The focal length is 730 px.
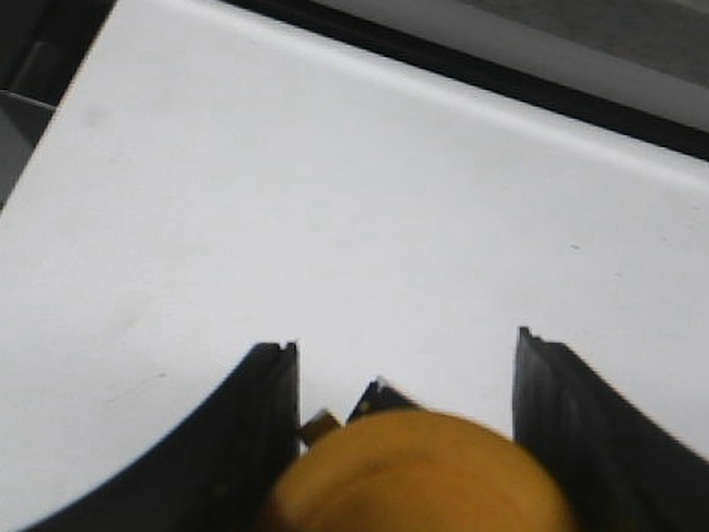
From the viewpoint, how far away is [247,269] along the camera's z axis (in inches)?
12.74

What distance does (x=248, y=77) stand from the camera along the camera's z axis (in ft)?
1.144

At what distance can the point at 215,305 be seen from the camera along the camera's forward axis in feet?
1.046

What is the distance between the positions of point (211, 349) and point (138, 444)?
4.5 cm

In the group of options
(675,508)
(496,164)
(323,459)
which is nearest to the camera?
(675,508)

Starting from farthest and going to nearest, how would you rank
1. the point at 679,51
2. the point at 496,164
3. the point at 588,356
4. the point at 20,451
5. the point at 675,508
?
the point at 496,164 > the point at 588,356 > the point at 20,451 > the point at 679,51 > the point at 675,508

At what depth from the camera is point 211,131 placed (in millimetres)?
340

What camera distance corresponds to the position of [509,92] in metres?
0.353

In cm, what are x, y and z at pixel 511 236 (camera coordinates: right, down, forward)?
(7.2, -1.3, 33.4)

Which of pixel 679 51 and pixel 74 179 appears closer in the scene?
pixel 679 51

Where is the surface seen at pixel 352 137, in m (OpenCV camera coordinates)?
(-0.001, -0.060, 0.343)

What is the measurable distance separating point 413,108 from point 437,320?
0.103 m

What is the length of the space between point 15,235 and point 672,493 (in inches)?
11.95

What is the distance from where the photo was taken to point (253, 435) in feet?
0.309

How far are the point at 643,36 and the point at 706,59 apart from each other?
27 mm

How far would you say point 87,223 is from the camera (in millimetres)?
325

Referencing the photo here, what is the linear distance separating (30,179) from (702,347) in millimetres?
304

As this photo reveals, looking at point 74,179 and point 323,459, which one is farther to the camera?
point 74,179

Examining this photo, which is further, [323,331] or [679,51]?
[323,331]

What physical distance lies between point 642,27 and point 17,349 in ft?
0.904

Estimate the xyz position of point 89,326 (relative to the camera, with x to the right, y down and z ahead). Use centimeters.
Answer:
(-10.8, 2.4, 31.3)

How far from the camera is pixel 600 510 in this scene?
3.44 inches

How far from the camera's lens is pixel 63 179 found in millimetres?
330
